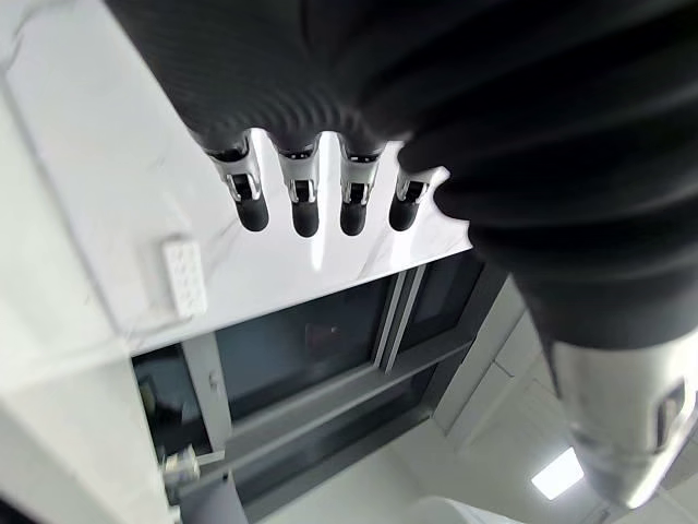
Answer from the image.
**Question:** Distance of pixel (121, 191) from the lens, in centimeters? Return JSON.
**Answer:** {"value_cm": 52}

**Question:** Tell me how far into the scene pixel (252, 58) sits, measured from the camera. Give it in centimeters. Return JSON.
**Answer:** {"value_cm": 6}

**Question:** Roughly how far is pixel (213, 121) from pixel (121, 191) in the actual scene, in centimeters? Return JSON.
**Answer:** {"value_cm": 55}

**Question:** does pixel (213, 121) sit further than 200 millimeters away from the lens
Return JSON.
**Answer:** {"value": false}

